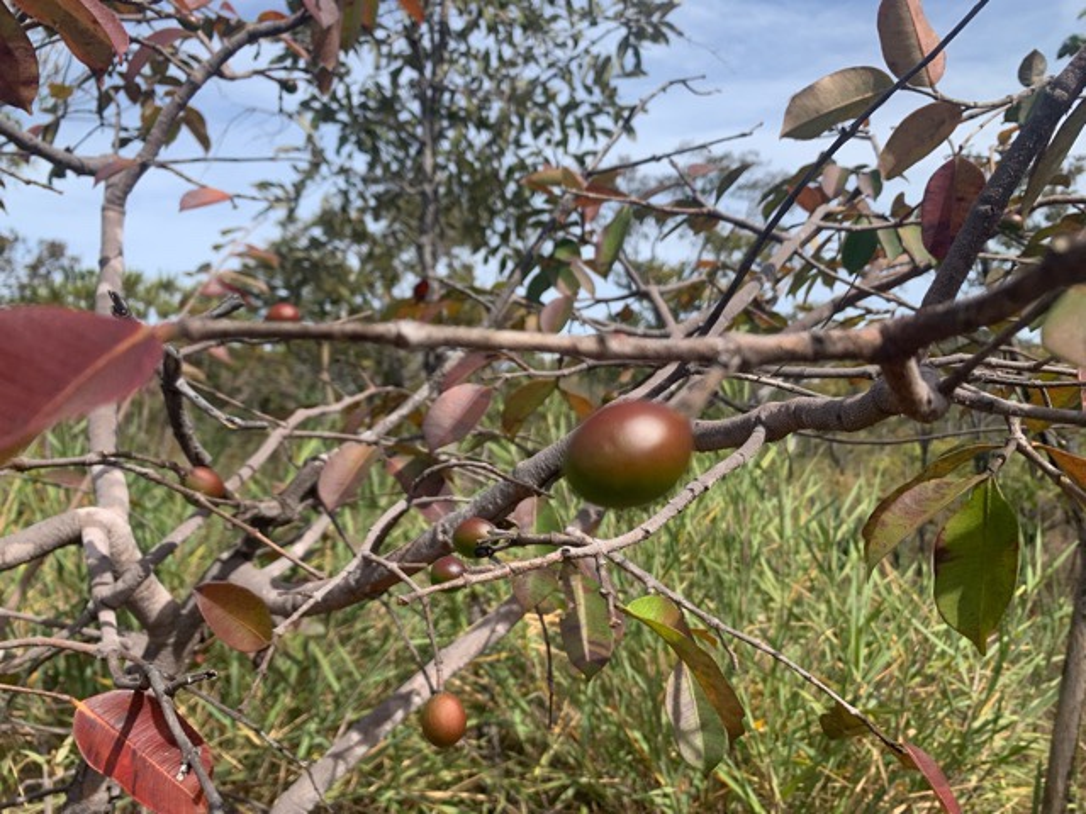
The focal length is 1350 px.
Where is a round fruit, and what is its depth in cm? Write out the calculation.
Position in the image: (628, 453)
Endpoints: (565, 479), (689, 429)
Apparent size = √((689 − 565)² + (479 − 429)²) = 134 px
Physical size ≈ 3.8 cm
Distance = focal length × physical size ÷ apparent size = 1350 × 3.8 ÷ 134 = 38.3 cm
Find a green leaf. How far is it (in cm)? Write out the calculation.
Position in the image: (978, 565)
Endpoints: (968, 638), (990, 479)
Apparent size = √((990 − 968)² + (638 − 479)²) = 161 px
Physical size ≈ 7.2 cm
Distance = focal length × physical size ÷ apparent size = 1350 × 7.2 ÷ 161 = 60.4 cm
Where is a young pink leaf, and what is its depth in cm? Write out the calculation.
Position in the image: (949, 204)
Endpoints: (930, 251), (966, 158)
Apparent size = √((966 − 930)² + (251 − 158)²) = 100 px
Physical size ≈ 4.9 cm
Distance = focal length × physical size ÷ apparent size = 1350 × 4.9 ÷ 100 = 66.2 cm
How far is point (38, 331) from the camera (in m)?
0.365
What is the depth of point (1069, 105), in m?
0.565
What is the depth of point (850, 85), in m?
0.654
